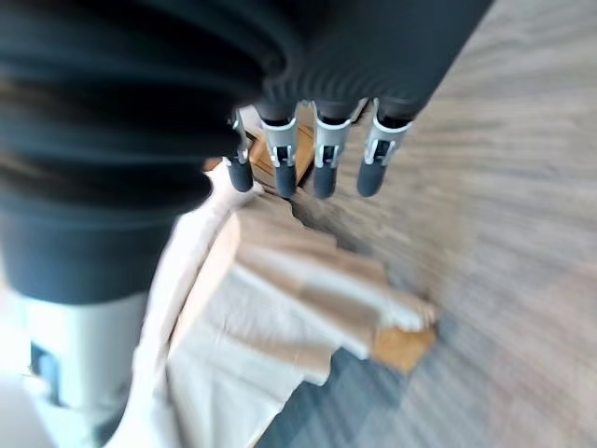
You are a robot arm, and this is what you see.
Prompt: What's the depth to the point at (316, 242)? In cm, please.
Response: Approximately 74.0 cm

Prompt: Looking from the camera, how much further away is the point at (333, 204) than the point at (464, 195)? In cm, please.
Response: Approximately 61.5 cm

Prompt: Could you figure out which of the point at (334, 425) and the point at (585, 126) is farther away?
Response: The point at (334, 425)

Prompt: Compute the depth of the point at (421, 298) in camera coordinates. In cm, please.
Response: Approximately 82.4 cm

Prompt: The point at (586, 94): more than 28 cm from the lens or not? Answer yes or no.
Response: Yes

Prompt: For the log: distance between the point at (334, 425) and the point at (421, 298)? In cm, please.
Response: Approximately 44.6 cm

